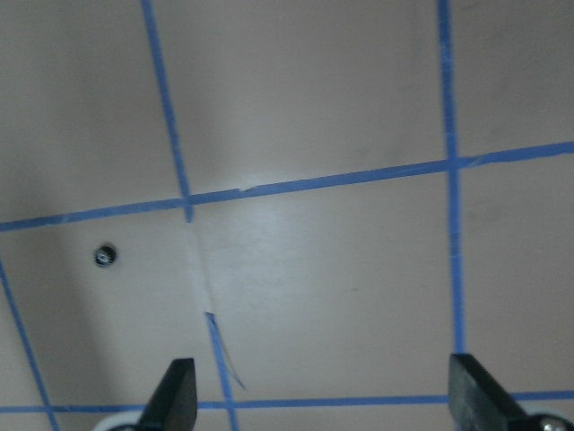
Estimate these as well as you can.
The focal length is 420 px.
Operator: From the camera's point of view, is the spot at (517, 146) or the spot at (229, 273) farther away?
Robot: the spot at (229, 273)
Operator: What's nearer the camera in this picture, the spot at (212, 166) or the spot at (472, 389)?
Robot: the spot at (472, 389)
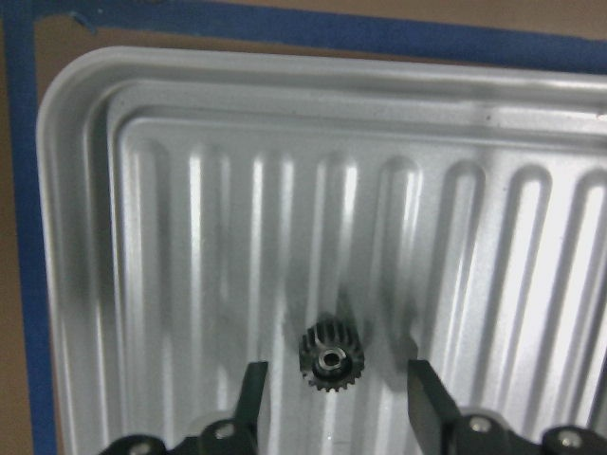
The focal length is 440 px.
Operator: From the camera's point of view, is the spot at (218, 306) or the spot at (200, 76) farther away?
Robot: the spot at (218, 306)
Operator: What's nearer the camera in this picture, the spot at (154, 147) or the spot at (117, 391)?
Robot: the spot at (154, 147)
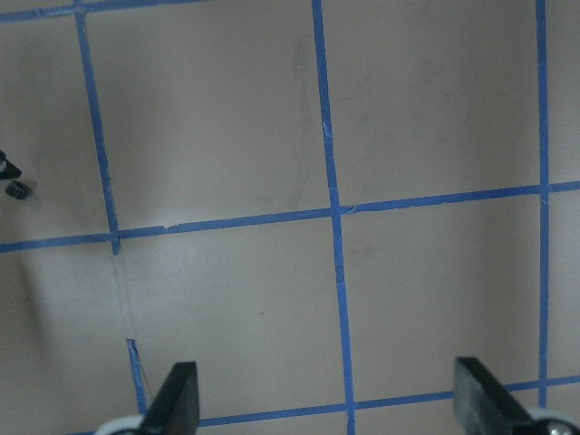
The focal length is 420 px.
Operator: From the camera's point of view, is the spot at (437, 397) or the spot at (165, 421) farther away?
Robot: the spot at (437, 397)
